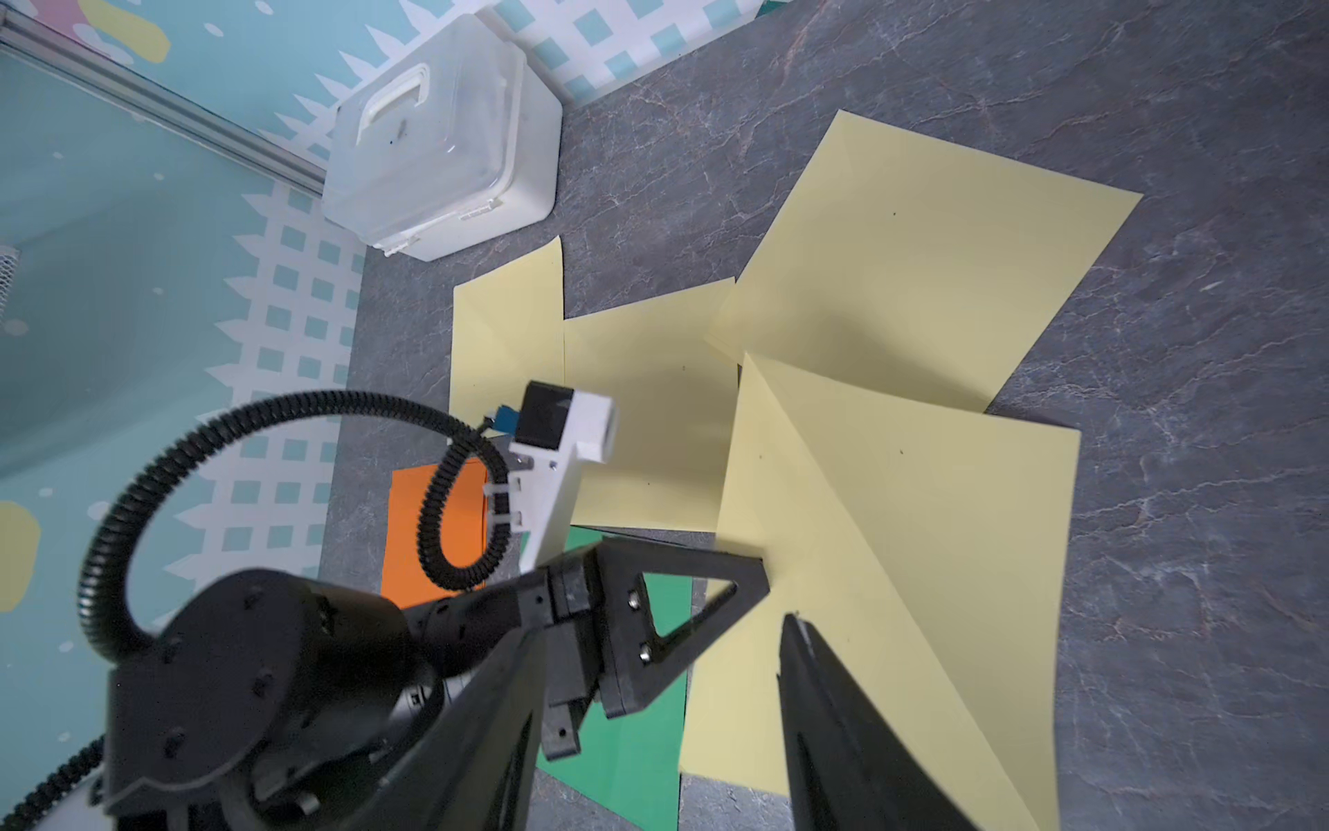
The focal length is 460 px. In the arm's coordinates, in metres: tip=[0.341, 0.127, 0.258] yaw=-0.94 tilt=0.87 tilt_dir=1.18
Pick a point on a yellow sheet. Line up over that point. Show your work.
Yellow sheet: at (929, 246)
Where the gripper would land: (822, 592)
Gap right in the image ≈ 0.063 m
Gap up in the image ≈ 0.198 m
Image right, in the arm's axes = (cos(yaw), sin(yaw)) = (cos(-0.94), sin(-0.94)) = (0.590, -0.808)
Image up, in the arm's axes = (-sin(yaw), cos(yaw)) = (0.808, 0.590)
Move = gap right · image right + gap up · image up = 0.063 · (0.590, -0.808) + 0.198 · (0.808, 0.590) = (0.197, 0.066) m
Goal = tip + move = (0.341, 0.127) + (0.197, 0.066) = (0.538, 0.193) m
Distance to move = √(0.197² + 0.066²) = 0.208 m
Lined up before the move (within 0.02 m)? 0.208 ≥ 0.02, so no
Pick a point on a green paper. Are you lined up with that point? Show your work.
Green paper: at (625, 769)
Where the gripper would land: (822, 592)
Gap right in the image ≈ -0.188 m
Gap up in the image ≈ -0.147 m
Image right, in the arm's axes = (cos(yaw), sin(yaw)) = (cos(-0.94), sin(-0.94)) = (0.590, -0.808)
Image up, in the arm's axes = (-sin(yaw), cos(yaw)) = (0.808, 0.590)
Move = gap right · image right + gap up · image up = -0.188 · (0.590, -0.808) + (-0.147) · (0.808, 0.590) = (-0.230, 0.065) m
Goal = tip + move = (0.341, 0.127) + (-0.230, 0.065) = (0.111, 0.192) m
Distance to move = √((-0.230)² + 0.065²) = 0.239 m
Lined up (within 0.02 m)? 0.239 ≥ 0.02, so no
